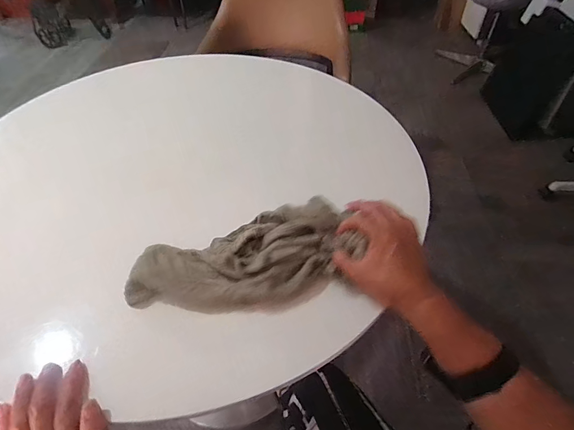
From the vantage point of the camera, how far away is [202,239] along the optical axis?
31.87 inches

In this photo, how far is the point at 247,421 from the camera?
1006mm

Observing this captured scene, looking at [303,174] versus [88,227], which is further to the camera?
[303,174]

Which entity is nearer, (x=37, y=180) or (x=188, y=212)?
(x=37, y=180)

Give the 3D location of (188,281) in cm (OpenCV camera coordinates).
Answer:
(-11.6, 7.9, 43.2)

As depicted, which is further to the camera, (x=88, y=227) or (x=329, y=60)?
(x=329, y=60)

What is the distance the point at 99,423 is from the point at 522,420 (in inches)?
15.60

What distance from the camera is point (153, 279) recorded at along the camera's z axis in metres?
0.427

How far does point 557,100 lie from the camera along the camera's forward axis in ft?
7.432

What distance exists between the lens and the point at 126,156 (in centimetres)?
76.1

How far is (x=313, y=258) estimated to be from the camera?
1.468 feet

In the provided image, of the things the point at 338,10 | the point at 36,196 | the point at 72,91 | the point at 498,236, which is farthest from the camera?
the point at 498,236

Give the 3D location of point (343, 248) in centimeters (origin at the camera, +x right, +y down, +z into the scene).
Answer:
(6.9, 4.1, 44.8)

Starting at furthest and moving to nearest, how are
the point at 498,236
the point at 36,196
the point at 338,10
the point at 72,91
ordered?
the point at 498,236 > the point at 338,10 > the point at 72,91 > the point at 36,196

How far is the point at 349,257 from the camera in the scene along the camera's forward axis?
0.439 m

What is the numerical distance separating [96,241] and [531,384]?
0.719 meters

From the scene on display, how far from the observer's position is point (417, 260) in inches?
16.00

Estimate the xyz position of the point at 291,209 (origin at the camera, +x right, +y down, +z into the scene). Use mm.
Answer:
(6, -7, 477)

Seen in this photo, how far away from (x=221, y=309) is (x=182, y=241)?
0.402 meters

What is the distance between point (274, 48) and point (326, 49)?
23.7 centimetres

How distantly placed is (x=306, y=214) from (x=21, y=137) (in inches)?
23.55

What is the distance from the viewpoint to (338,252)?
1.475 ft

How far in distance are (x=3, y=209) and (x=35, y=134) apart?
0.164 meters
